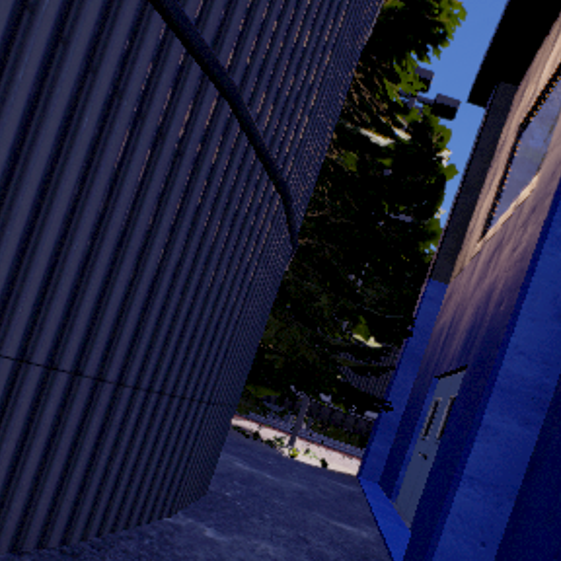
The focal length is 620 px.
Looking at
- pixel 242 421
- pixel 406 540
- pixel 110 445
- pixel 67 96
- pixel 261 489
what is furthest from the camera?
pixel 242 421

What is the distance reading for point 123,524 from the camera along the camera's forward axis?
13.2 ft

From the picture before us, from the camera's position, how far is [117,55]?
10.2ft

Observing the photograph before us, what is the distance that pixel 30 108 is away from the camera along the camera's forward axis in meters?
2.73

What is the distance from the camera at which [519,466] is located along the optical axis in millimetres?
4617

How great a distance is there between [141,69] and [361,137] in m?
11.7

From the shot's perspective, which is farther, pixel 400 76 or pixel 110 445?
pixel 400 76

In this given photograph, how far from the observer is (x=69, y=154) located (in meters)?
2.94

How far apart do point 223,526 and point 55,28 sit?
3.84m

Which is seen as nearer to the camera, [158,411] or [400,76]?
[158,411]

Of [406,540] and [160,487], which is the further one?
[406,540]

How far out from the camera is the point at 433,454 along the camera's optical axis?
9236 millimetres

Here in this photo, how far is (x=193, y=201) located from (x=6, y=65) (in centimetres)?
138

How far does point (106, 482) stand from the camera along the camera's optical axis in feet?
11.9

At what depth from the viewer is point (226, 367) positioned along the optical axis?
5.17m

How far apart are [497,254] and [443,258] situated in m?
5.41

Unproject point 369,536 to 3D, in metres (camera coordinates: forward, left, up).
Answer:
(6.92, -1.06, -3.05)

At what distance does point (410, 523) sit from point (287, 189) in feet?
20.0

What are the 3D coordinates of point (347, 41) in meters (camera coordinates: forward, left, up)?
(6.02, -0.61, 2.00)

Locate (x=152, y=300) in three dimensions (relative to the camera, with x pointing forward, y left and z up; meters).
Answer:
(3.67, 0.73, -0.15)

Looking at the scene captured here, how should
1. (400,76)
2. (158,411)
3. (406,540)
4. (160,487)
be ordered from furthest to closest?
(400,76) > (406,540) > (160,487) > (158,411)

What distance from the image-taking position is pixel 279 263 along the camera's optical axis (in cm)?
620

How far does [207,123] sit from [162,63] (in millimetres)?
490
